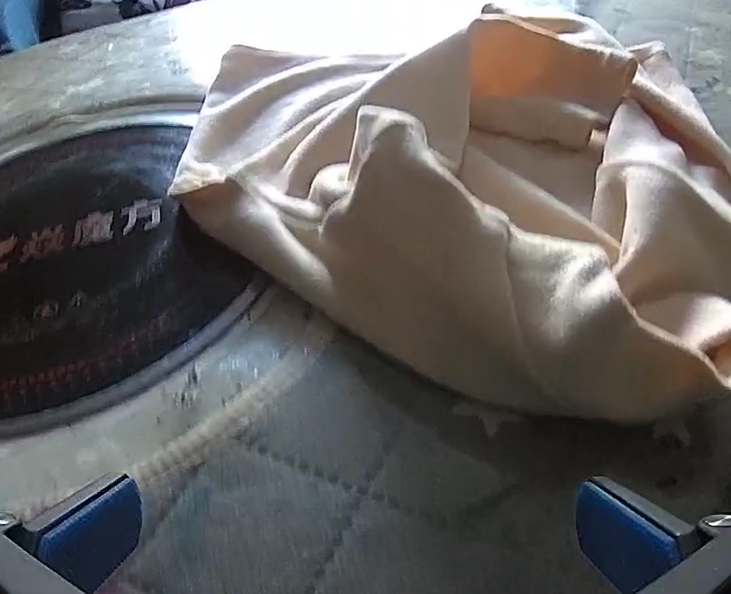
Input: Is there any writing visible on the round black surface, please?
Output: Yes, there is writing on it.
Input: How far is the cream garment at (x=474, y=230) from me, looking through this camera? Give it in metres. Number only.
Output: 0.197
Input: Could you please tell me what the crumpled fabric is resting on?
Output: A covered table.
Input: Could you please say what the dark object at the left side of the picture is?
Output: It is a round black panel with a pale rim, which looks like a cooktop plate.
